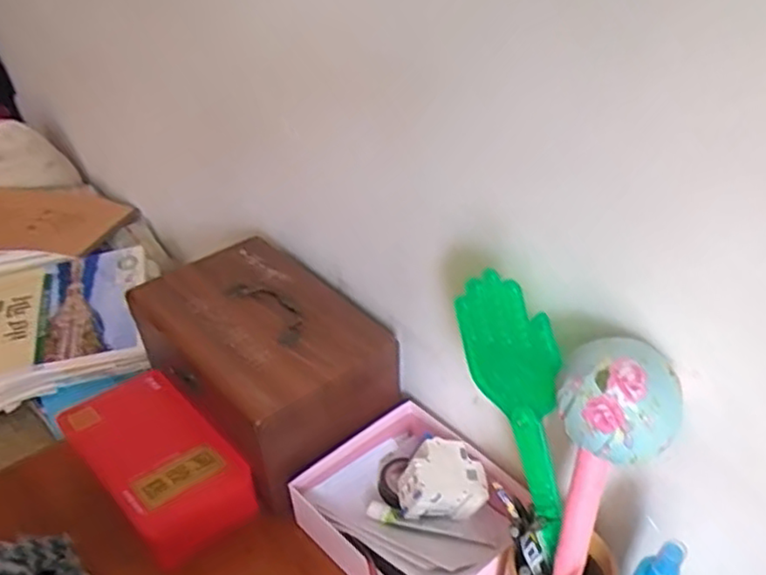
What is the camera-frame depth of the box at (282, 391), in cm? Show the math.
Edges: (198, 259), (345, 442)
True span parallel to the image plane ≈ 25.5 cm
Span in pixels = √((345 − 198)² + (442 − 259)²) = 235 px
Focal length ≈ 680 px
Distance = focal length × true span / span in pixels = 680 × 25.5 / 235 = 73.8 cm
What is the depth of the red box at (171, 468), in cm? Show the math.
Edges: (108, 390), (220, 537)
True span parallel to the image plane ≈ 19.4 cm
Span in pixels = √((220 − 108)² + (537 − 390)²) = 185 px
Distance = focal length × true span / span in pixels = 680 × 19.4 / 185 = 71.3 cm
